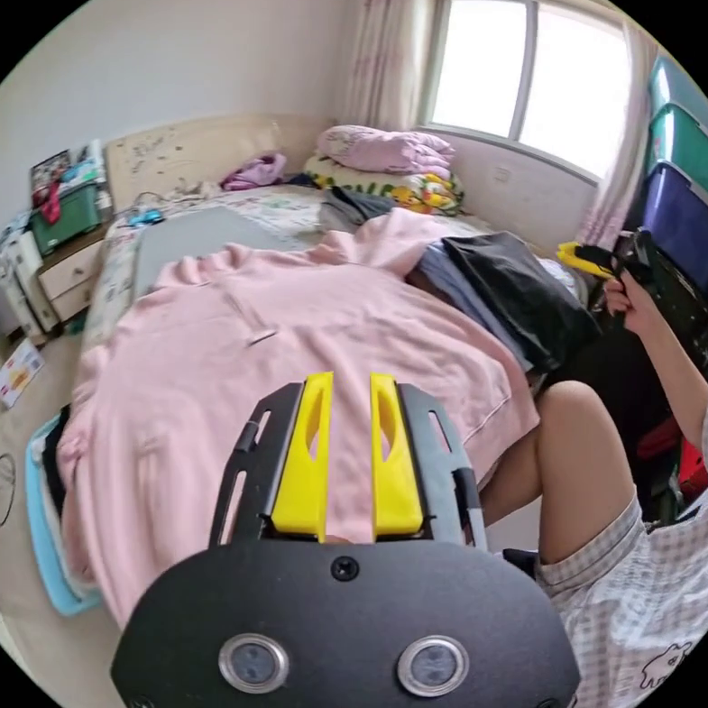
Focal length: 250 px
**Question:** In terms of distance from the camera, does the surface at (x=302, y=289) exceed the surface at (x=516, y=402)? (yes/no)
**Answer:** yes

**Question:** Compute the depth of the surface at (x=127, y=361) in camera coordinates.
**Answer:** 0.349 m from the camera.

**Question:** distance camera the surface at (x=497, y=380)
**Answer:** Estimated at 0.402 m.

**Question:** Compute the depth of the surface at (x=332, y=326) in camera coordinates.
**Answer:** Close to 0.450 m.

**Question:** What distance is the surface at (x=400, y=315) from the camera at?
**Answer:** The surface at (x=400, y=315) sits about 0.478 m away.

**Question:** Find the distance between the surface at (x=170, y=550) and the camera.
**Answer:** 0.165 m from the camera.

